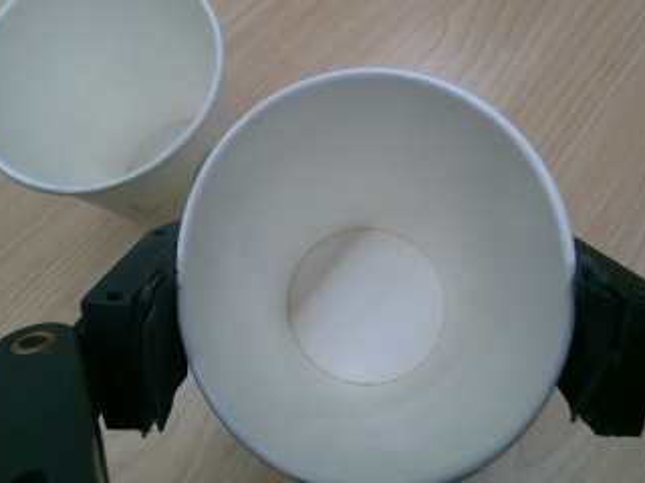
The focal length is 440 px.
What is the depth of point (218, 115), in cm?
11.8
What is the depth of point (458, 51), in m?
0.202
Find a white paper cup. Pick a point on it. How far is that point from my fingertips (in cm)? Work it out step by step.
Where the fingertips would meet: pixel (347, 249), depth: about 11.2 cm
White paper cup: pixel (377, 256), depth: about 14.2 cm
Ahead = object depth - fingertip depth = 14.2 - 11.2 = 3.0 cm
Right of the fingertips: about 1.3 cm
Down from the fingertips: about 0.3 cm
Distance = sqrt(ahead^2 + right^2 + down^2) = sqrt(3.0^2 + 1.3^2 + 0.3^2) = 3.3 cm
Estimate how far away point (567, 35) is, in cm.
20.0
